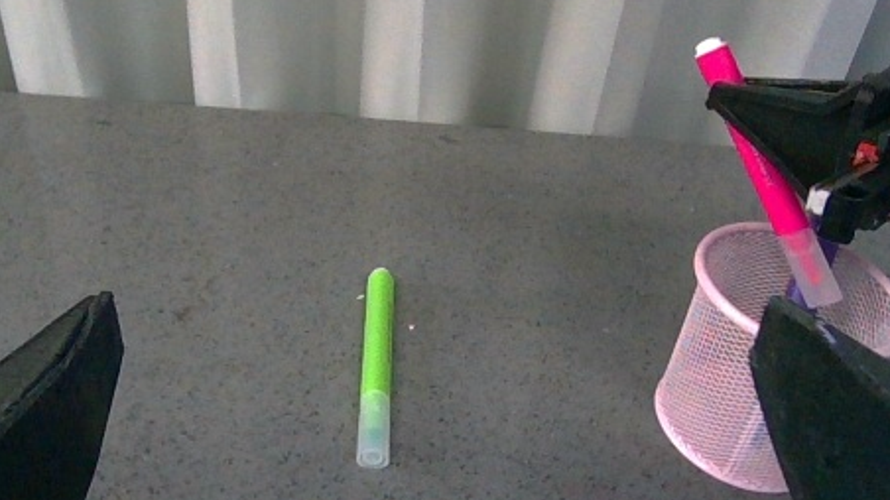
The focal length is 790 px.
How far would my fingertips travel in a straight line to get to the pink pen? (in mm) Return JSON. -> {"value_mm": 306}
